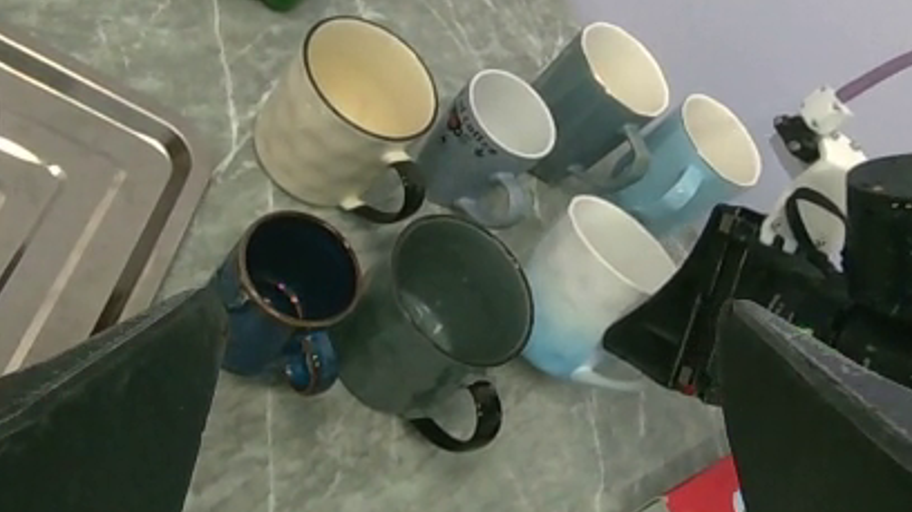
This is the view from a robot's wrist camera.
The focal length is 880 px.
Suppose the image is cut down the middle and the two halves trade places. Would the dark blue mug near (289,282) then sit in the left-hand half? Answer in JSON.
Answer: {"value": "no"}
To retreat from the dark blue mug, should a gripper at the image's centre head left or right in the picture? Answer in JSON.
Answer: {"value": "right"}
